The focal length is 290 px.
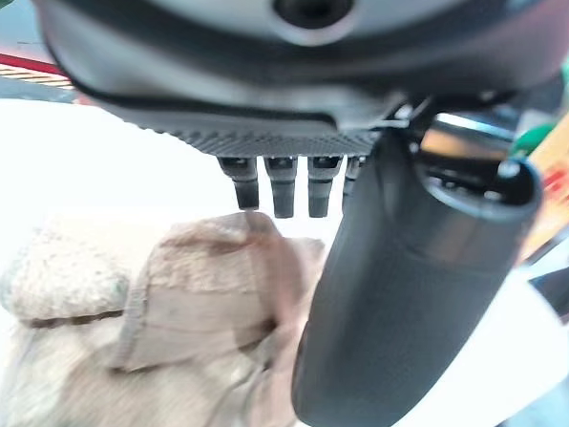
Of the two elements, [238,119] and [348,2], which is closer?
[348,2]

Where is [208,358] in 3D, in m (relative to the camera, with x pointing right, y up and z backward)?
(-0.037, -0.071, -0.141)

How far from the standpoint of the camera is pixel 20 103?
19.3 centimetres

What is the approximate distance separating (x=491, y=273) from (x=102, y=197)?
242 millimetres

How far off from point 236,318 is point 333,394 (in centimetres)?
8.5

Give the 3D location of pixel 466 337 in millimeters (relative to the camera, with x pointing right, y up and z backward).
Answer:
(40, -27, -59)

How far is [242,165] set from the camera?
12.8cm

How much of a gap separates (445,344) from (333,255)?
31mm

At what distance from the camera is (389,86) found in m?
0.049

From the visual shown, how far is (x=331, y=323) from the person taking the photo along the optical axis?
69 millimetres

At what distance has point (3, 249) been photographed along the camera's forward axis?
17.0 centimetres

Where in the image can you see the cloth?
[158,337]

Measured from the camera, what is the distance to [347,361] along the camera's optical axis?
6.8 centimetres

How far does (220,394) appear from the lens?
133 mm

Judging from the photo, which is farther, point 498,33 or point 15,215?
point 15,215

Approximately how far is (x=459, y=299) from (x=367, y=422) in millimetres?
50

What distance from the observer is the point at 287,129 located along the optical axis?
62 millimetres

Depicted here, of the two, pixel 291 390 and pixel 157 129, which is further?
pixel 291 390
